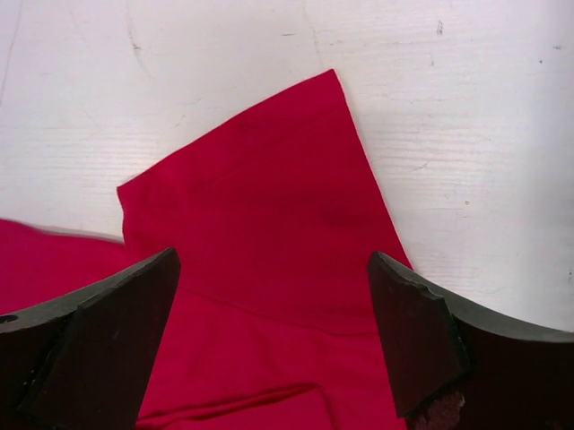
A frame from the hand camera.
<question>distance camera the spot at 381,150</question>
<answer>~0.216 m</answer>
<question>distance camera the spot at 308,389</question>
<answer>~0.252 m</answer>
<question>distance camera the spot at 273,59</question>
<answer>~0.219 m</answer>
<question>distance camera the spot at 395,133</question>
<answer>~0.213 m</answer>
